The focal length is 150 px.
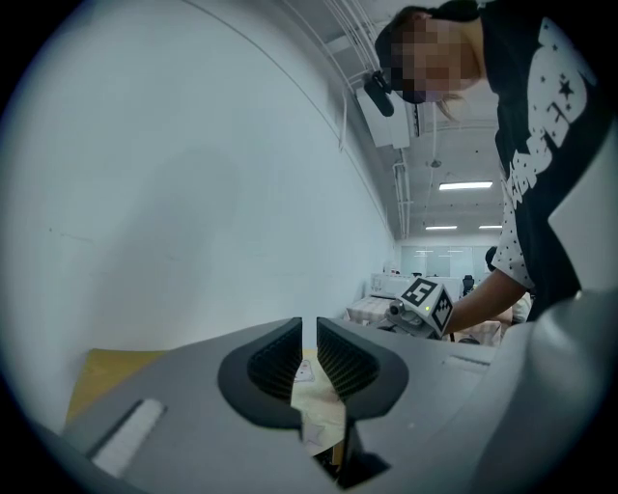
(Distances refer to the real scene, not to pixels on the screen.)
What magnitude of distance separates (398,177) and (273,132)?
101.40 inches

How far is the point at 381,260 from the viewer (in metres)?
2.642

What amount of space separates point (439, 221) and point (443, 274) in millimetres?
1715

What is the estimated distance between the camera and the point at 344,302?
44.74 inches

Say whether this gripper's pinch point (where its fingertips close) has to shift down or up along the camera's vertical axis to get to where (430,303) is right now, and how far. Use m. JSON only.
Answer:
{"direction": "down", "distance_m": 0.031}

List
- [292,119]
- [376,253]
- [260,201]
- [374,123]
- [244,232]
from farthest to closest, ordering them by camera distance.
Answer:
[376,253] > [374,123] > [292,119] > [260,201] > [244,232]

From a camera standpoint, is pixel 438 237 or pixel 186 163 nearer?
pixel 186 163

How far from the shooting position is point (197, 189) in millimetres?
336

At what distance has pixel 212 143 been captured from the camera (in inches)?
13.91

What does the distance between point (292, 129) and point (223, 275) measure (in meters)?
0.767

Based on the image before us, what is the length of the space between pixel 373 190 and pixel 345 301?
184.9cm

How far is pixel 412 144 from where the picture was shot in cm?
212.6

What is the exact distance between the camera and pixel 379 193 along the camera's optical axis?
9.049 ft

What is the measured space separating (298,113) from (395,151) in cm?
221.1

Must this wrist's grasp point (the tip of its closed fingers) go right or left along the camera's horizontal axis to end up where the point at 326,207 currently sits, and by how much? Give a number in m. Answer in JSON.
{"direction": "right", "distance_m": 0.110}

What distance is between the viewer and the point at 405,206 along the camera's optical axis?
10.457ft

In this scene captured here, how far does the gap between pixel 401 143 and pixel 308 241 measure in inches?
84.22

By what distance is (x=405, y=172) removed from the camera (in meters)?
2.108

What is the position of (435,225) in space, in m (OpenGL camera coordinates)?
(4.145, 0.689, -3.876)

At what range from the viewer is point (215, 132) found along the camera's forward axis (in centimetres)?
35.3

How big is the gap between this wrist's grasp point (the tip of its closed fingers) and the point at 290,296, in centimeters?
56.3

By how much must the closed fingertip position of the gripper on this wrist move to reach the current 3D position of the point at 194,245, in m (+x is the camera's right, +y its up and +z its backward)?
(-0.317, 0.055, -0.227)

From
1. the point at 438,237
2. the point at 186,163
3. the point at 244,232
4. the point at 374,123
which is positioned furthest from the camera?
the point at 438,237

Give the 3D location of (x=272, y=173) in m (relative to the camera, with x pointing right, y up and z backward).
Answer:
(-0.148, 0.304, -0.559)

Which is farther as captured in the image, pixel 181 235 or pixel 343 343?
pixel 181 235

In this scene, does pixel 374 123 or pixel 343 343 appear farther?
pixel 374 123

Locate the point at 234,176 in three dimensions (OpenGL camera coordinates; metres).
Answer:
(-0.246, 0.233, -0.425)
